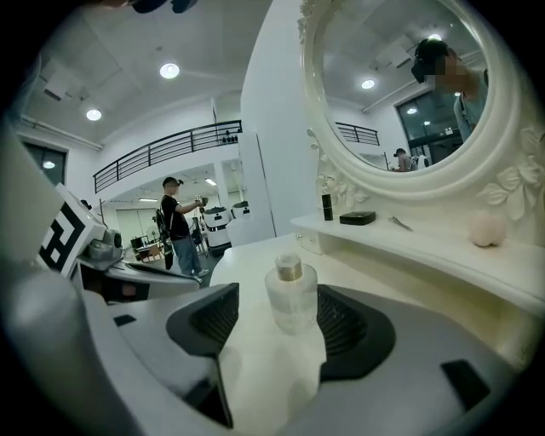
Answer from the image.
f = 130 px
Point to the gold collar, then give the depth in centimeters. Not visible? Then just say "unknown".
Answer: column 289, row 270, 13.8cm
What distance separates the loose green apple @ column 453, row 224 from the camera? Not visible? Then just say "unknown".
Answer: unknown
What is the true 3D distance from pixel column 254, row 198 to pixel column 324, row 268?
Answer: Somewhere around 142.2cm.
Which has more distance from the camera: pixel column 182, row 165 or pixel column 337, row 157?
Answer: It would be pixel column 182, row 165.
